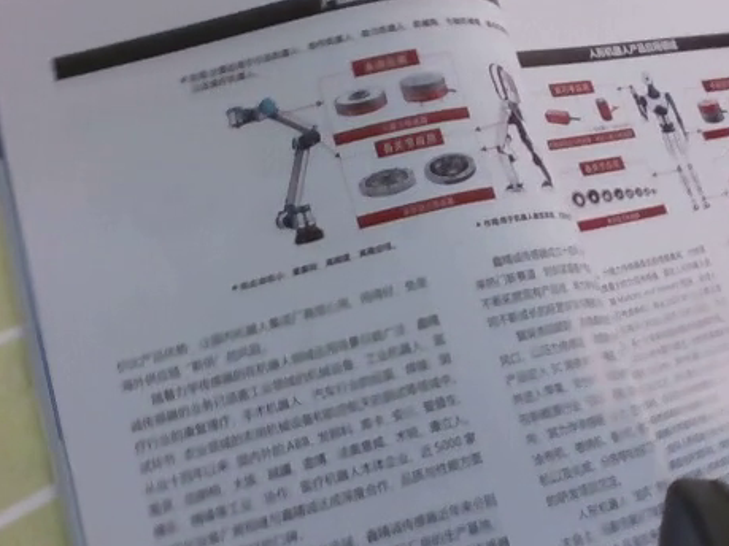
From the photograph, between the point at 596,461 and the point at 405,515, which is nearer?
the point at 405,515

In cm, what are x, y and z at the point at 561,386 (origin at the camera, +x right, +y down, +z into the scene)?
(6.4, 3.7, 30.9)

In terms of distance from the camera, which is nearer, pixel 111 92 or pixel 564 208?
pixel 111 92

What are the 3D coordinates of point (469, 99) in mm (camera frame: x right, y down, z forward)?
(37, -62, 339)

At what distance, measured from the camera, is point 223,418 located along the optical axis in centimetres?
26.1

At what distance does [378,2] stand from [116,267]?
0.462 ft

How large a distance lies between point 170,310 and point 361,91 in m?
0.105

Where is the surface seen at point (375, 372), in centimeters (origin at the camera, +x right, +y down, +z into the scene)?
(0.3, 3.0, 28.5)

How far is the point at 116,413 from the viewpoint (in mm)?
251

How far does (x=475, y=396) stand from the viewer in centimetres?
29.6

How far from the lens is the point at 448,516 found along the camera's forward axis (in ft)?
0.908

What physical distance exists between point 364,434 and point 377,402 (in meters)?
0.011

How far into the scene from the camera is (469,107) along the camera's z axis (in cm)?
33.8

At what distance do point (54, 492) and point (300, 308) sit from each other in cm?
8.6

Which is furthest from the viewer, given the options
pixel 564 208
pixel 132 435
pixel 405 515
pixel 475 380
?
pixel 564 208

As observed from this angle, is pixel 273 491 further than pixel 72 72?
No

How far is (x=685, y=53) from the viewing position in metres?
0.395

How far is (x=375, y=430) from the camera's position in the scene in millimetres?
278

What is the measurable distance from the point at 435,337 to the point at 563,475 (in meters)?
0.059

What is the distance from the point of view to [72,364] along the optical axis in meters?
0.251

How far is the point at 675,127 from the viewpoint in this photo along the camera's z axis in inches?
14.80

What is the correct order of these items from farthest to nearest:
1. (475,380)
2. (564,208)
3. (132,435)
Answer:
(564,208) → (475,380) → (132,435)

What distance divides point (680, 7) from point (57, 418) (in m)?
0.304
